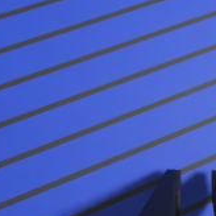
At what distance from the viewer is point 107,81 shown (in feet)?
0.607

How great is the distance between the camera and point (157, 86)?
18.3 centimetres

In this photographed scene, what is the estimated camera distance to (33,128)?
184 mm

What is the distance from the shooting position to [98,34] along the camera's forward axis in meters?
0.188

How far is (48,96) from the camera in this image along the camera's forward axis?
18.6cm

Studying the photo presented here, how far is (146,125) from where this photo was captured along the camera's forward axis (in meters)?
0.182
